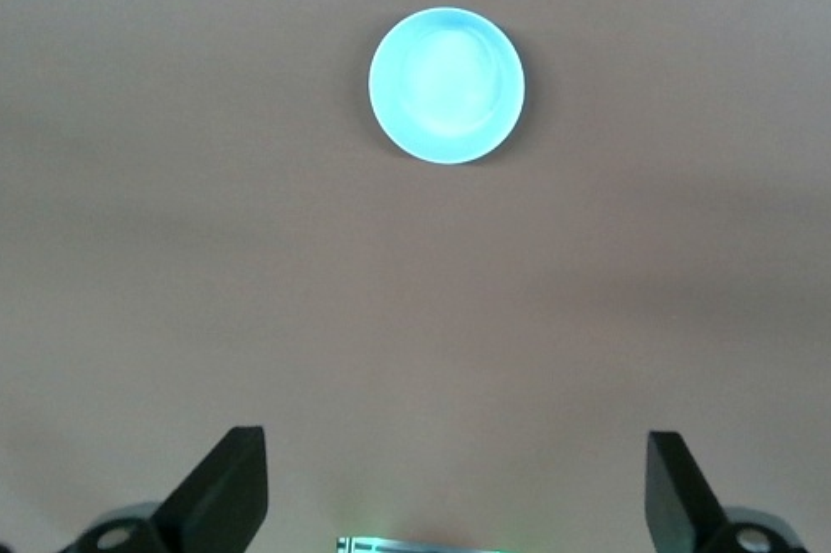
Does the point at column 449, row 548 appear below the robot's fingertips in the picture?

Yes.

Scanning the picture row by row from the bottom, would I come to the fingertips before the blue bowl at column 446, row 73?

Yes.

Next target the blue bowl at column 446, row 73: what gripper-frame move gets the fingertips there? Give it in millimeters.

Left 34 mm, up 128 mm and forward 392 mm.

